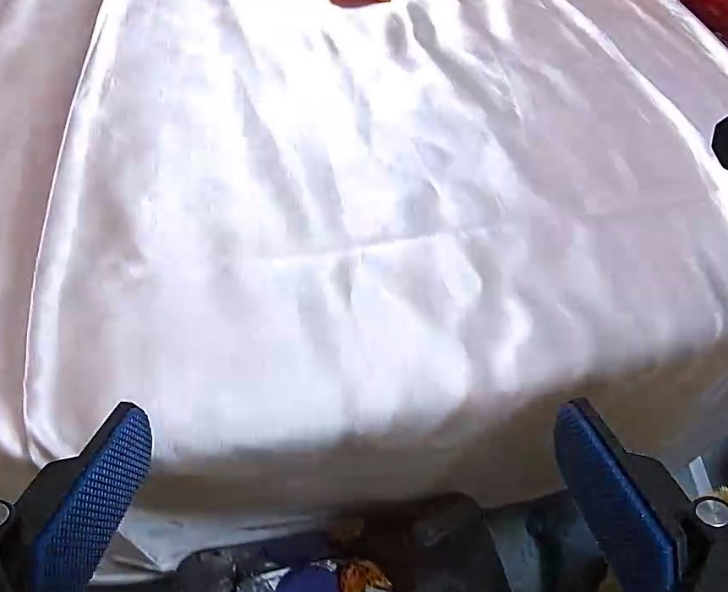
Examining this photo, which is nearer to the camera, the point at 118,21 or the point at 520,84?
the point at 118,21

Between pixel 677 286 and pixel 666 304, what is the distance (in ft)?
0.06

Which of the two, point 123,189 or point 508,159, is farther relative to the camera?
point 508,159

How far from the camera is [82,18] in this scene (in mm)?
234

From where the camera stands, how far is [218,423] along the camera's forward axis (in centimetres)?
15.2

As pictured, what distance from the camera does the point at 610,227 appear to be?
0.23 metres

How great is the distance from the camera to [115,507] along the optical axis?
95mm

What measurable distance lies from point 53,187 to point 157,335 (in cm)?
7.9

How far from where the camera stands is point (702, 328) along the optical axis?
0.22 meters

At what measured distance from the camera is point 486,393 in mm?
179

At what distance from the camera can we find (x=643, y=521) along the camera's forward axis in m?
0.07

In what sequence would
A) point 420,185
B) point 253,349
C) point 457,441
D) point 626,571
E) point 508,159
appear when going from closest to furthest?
point 626,571
point 253,349
point 457,441
point 420,185
point 508,159

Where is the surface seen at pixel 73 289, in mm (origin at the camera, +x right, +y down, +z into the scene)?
(-99, -1, 158)

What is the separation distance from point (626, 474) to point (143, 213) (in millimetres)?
175

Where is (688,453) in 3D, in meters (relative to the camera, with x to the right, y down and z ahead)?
(0.322, 0.162, 0.429)

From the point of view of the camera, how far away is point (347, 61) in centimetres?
25.6

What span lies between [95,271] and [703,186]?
0.34m

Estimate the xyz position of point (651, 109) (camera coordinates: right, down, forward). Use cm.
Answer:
(20.4, -12.8, 31.0)

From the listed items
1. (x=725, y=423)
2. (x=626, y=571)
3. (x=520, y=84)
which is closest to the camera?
(x=626, y=571)

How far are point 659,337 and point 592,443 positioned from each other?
14.0 centimetres

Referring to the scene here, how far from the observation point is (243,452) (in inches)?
6.18

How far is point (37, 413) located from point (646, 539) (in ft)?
0.53
